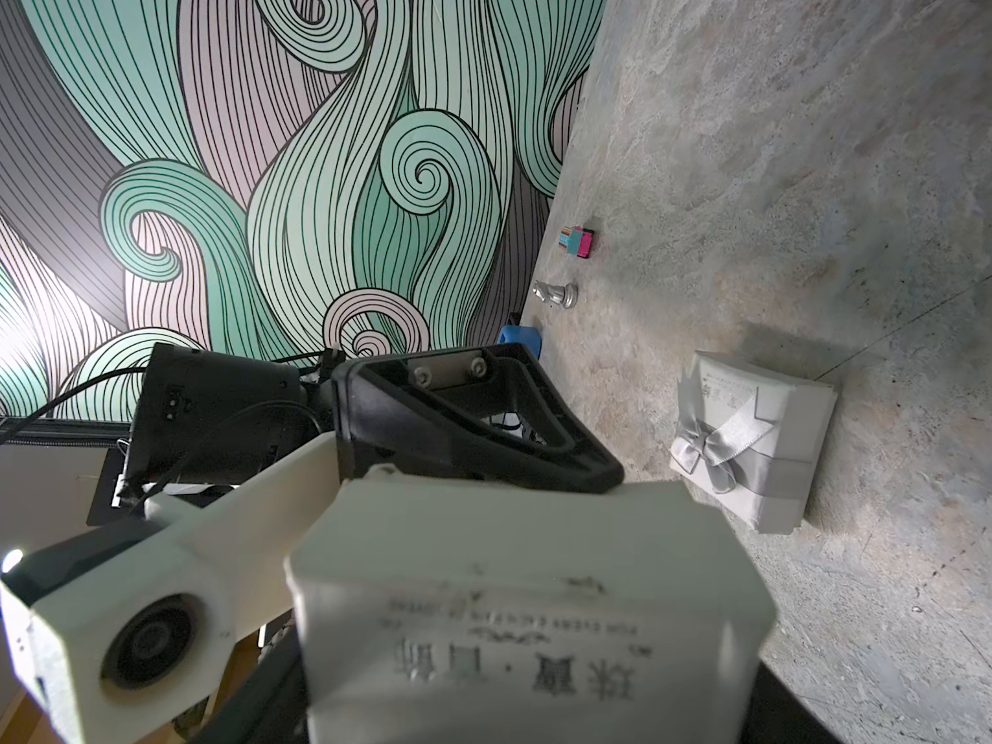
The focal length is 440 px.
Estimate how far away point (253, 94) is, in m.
0.561
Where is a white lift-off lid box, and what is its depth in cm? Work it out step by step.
Position in the image: (508, 617)
Opposite edges: (295, 610), (774, 610)
Apparent size = 774 − 295 = 479 px
Real size ≈ 7.0 cm
Depth = focal length × real size / apparent size = 440 × 7.0 / 479 = 6.4 cm
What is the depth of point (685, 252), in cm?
34.6
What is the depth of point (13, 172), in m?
0.549
